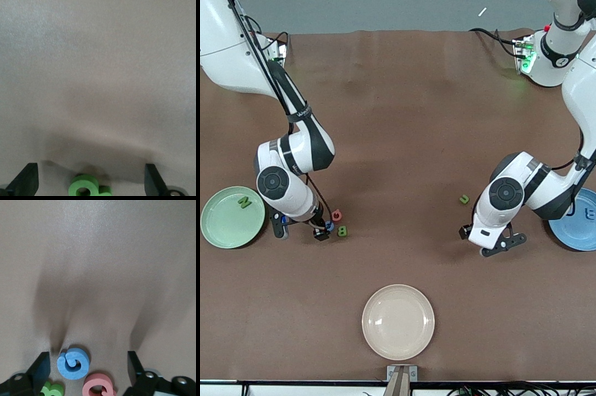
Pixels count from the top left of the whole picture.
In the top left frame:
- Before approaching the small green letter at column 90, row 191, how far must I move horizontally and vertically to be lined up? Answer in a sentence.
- To aim the arm at the small green letter at column 90, row 191, jog it 0.0 centimetres to the left and 0.9 centimetres down.
